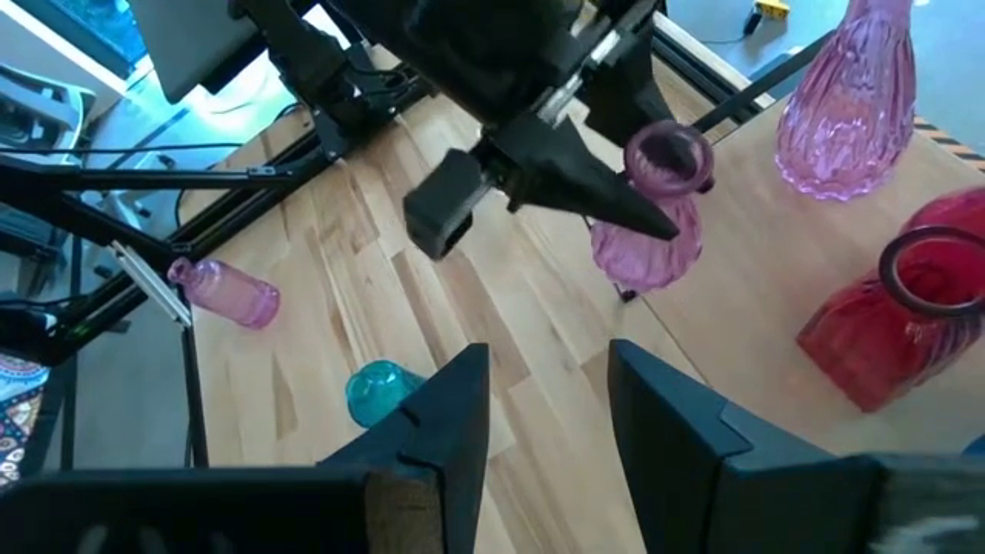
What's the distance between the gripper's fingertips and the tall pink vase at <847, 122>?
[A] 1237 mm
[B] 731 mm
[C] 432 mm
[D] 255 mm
D
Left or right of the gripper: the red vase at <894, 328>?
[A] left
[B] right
B
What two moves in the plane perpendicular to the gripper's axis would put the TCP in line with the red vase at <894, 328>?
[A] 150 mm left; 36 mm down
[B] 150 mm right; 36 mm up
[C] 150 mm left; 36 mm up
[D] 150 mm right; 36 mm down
D
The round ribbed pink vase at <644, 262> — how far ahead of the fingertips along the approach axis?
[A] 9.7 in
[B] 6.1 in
B
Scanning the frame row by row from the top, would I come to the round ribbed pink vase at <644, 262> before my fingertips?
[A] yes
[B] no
A
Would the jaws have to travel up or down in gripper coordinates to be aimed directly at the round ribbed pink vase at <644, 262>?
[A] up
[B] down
B
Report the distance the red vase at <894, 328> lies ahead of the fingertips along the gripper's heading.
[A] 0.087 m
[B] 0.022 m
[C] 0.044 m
A
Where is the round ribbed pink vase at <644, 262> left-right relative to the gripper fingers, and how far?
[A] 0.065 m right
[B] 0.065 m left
A
